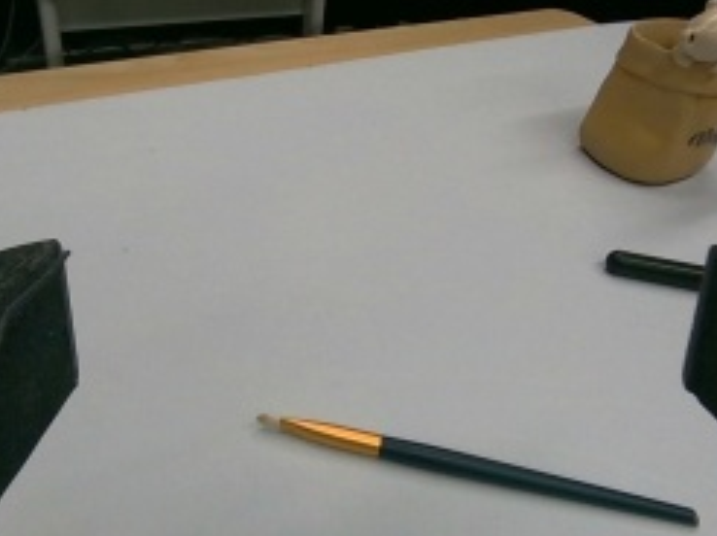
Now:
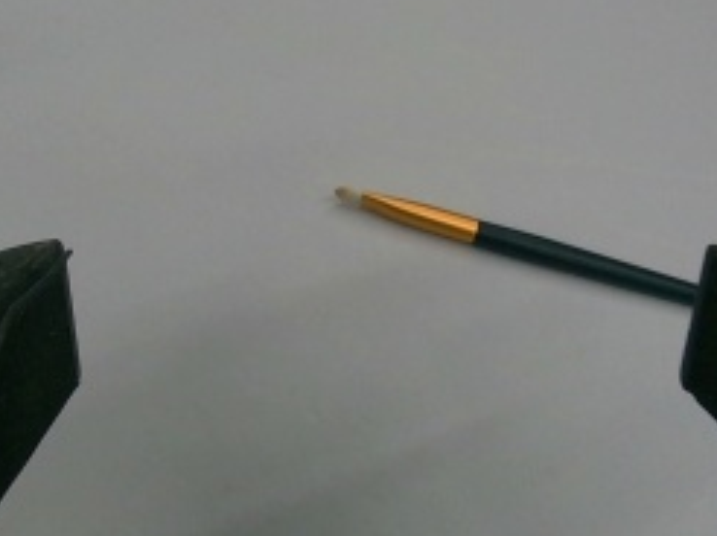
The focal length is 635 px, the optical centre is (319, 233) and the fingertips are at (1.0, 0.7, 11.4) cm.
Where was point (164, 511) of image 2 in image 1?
out of view
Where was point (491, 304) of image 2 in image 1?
[397, 512]
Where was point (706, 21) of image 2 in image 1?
[562, 252]
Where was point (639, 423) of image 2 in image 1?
out of view
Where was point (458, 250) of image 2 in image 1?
[366, 463]
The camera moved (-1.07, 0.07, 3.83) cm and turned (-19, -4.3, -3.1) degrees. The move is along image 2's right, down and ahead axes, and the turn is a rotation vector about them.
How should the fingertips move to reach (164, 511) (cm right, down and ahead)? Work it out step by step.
Same point in image 1: out of view, so can't triangulate
Depth by eye ≈ 14.4 cm
Right of the camera = (x - centre x) · depth / focal length = (164 - 319) · 14.4 / 635 = -3.5 cm
Down from the camera = (y - centre y) · depth / focal length = (511 - 233) · 14.4 / 635 = 6.3 cm
Offset = (right, down, depth) - fingertips = (-3.5, 6.3, 14.4) - (1.0, 0.7, 11.4) = (-4.5, 5.6, 3.0) cm
Between the fingers? no
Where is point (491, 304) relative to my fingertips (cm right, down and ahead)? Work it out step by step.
Same point in image 1: (397, 512)
Lens distortion: small
Without the rotation = (397, 512) rotated by (19, 4.3, 3.1) degrees = (429, 292)
Disparity in x = 429 - 491 = -62 px
Pixels from centre = 429 - 319 = 110 px
Depth = (focal length · move right - pixels from centre · move ahead) / disparity = (635 · (-1.07) - 110 · 3.83) / (-62) = (-679.45 - 421.3) / (-62) = -1100.75 / (-62) = 17.8 cm
Right of the camera = (x - centre x) · depth / focal length = (491 - 319) · 17.8 / 635 = 4.8 cm
Down from the camera = (y - centre y) · depth / focal length = (304 - 233) · 17.8 / 635 = 2.0 cm
Offset = (right, down, depth) - fingertips = (4.8, 2.0, 17.8) - (1.0, 0.7, 11.4) = (3.8, 1.3, 6.4) cm
Between the fingers? no
